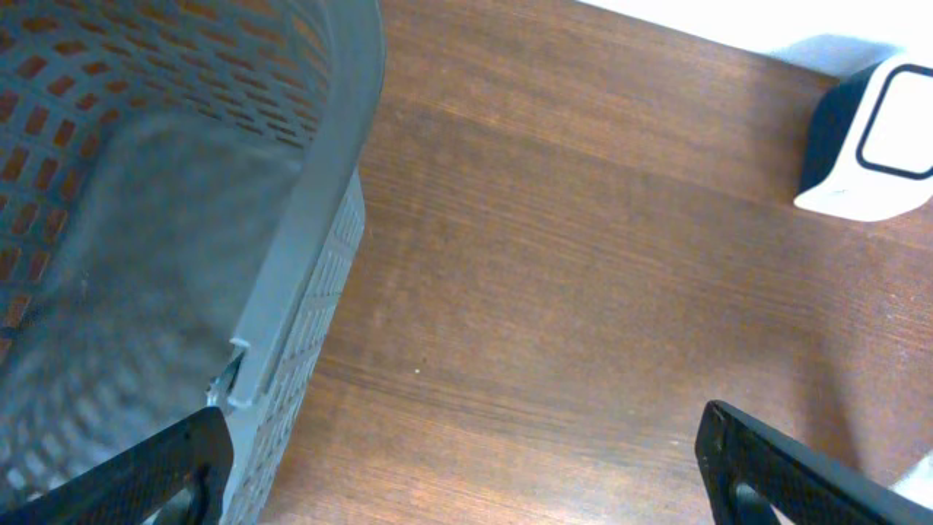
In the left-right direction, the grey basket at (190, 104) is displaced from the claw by 23 centimeters left.
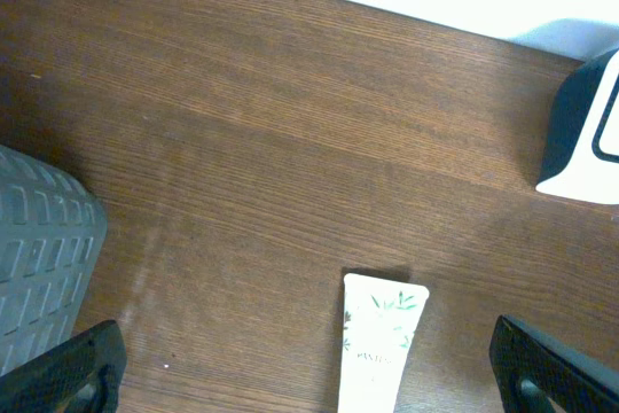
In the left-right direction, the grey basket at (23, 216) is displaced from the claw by 17 centimeters left.
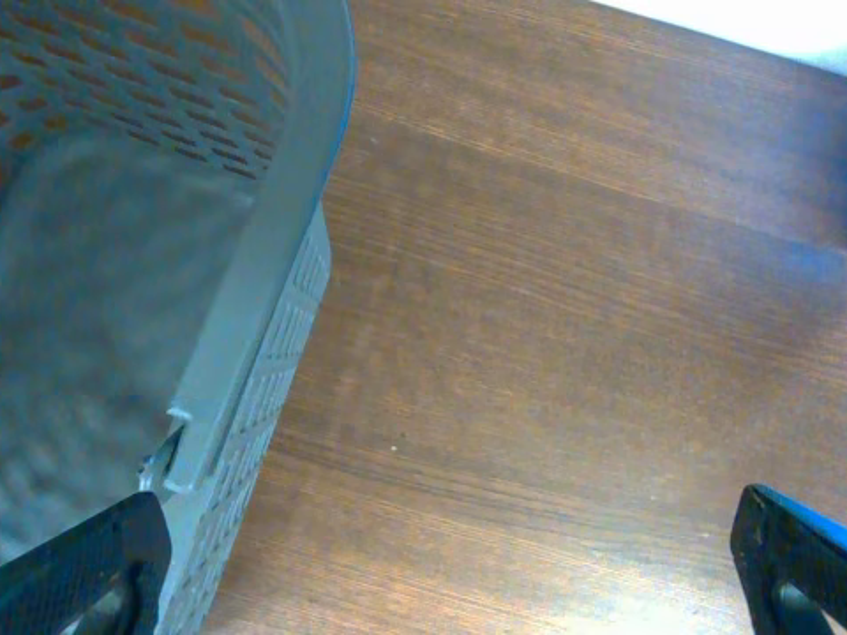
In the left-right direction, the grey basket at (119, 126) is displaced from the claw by 24 centimeters left.
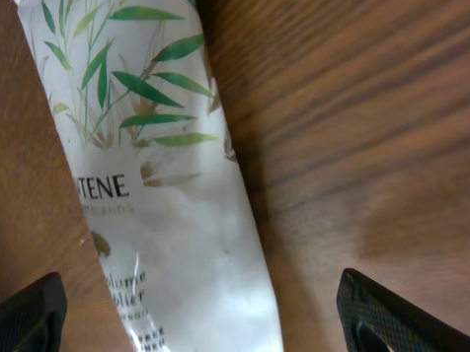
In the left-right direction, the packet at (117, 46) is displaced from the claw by 2 centimeters left.
